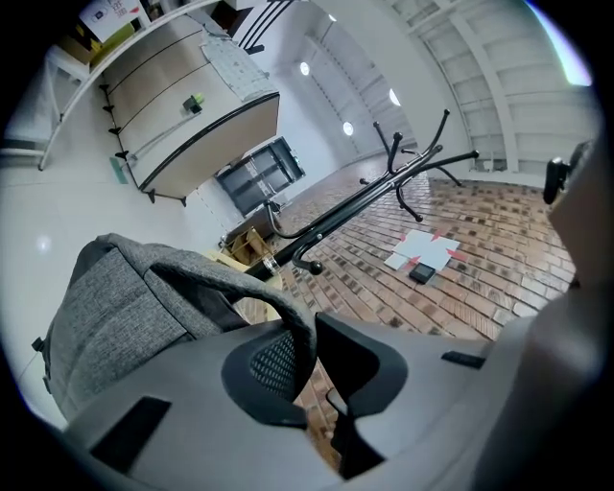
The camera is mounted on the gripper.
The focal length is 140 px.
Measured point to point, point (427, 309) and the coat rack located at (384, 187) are 46.4cm apart.
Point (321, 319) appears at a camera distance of 9.2cm.
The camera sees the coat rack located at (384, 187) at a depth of 33.7cm.
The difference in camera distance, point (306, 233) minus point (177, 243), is -94.7cm.
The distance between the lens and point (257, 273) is 30.5cm.
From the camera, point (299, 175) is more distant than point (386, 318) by 483.5cm.
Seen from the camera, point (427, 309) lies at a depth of 42.0cm.
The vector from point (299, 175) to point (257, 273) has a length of 573.1cm.
